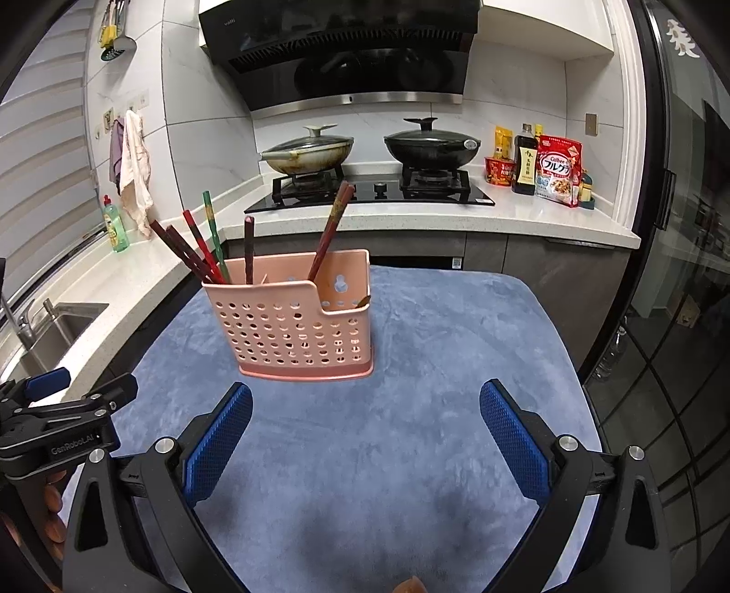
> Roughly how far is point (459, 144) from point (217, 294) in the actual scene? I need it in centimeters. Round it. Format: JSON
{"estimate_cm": 71}
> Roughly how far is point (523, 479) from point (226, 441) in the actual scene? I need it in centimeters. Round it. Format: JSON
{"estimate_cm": 10}
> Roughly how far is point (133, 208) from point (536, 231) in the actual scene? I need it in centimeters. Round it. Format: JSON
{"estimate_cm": 122}
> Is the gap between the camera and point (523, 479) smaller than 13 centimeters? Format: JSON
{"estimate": true}
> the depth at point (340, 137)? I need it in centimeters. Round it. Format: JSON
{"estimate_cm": 84}
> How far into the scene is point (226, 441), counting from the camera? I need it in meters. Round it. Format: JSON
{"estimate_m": 0.08}
